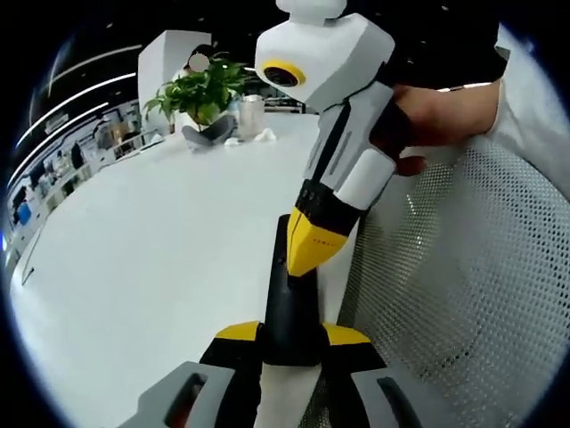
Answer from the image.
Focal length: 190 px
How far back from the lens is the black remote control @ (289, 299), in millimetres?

125 millimetres.

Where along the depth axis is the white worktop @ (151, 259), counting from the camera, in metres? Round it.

0.16 metres.

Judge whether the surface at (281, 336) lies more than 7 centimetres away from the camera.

Yes.

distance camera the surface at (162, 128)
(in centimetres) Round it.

202 centimetres.

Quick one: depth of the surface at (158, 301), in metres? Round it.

0.13 metres.

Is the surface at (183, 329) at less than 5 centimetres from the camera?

No.

